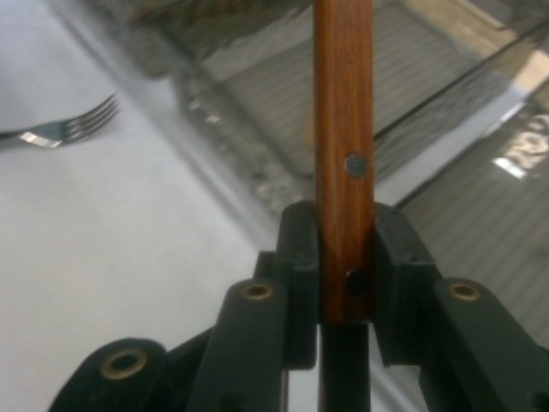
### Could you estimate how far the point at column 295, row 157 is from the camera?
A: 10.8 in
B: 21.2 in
A

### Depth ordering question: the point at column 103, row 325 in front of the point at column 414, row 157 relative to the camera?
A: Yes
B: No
A

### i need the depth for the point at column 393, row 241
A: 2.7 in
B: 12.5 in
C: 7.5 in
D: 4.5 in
A

